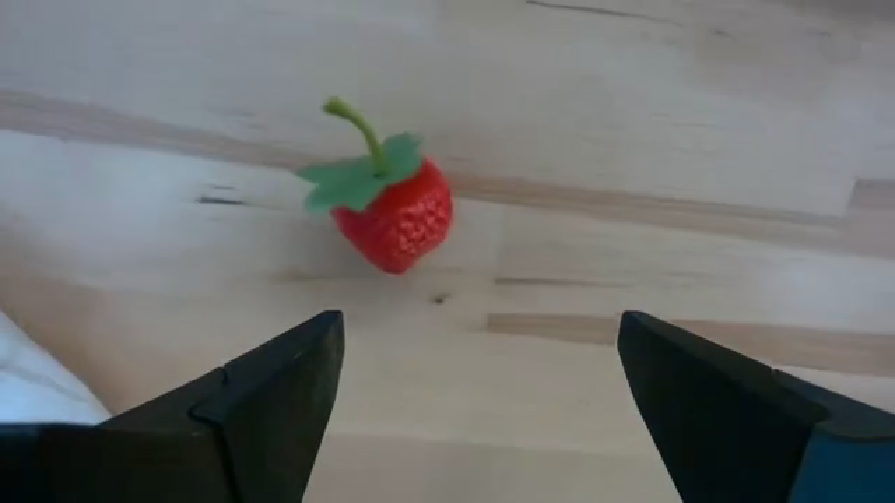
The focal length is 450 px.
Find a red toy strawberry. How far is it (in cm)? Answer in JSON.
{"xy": [396, 217], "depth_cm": 12.0}
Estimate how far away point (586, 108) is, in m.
0.14
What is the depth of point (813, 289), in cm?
16.4
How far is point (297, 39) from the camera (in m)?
0.13
